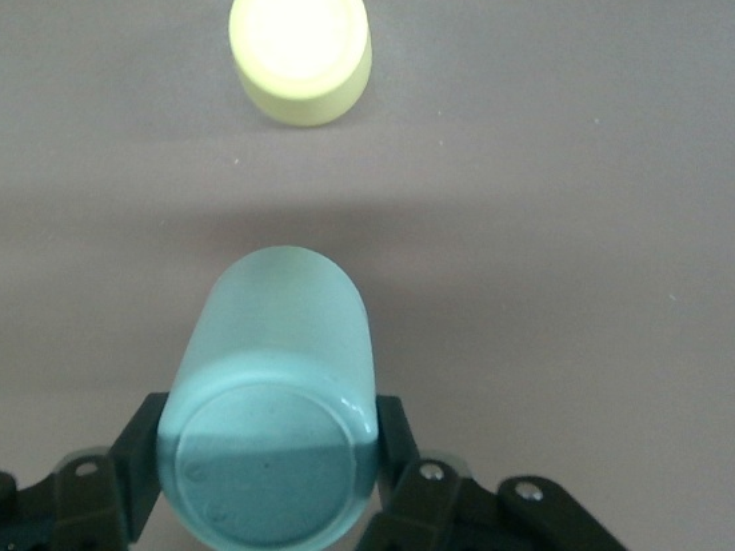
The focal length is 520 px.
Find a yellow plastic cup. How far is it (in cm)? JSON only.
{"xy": [298, 39], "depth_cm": 21.1}
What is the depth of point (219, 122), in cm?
29.4
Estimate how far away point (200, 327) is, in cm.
15.7
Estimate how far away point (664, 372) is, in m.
0.317
